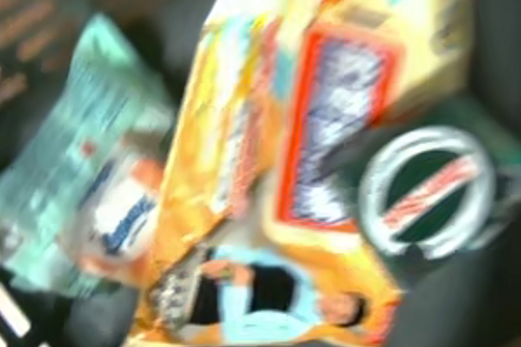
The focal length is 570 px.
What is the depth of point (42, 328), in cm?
27.3
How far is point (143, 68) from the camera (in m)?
0.269
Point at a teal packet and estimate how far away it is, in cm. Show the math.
Pixel: (112, 106)
Edge pixels: (12, 271), (154, 74)
Size in the image = sqrt((154 - 12)**2 + (271 - 74)**2) = 243 px
Real size ~ 10.6 cm
Depth = focal length * real size / size in the image = 570 * 10.6 / 243 = 24.9 cm
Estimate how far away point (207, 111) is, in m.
0.219
